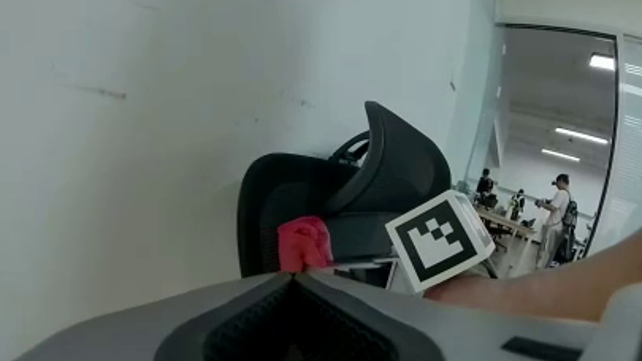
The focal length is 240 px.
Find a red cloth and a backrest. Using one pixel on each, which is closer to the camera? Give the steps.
Red cloth: at (305, 239), depth ≈ 26.2 cm
Backrest: at (403, 171), depth ≈ 41.1 cm
Compare the depths: 26.2 < 41.1
Closer to the camera: red cloth
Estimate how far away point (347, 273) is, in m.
0.222
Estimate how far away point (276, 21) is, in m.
0.322
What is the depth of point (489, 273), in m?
0.176
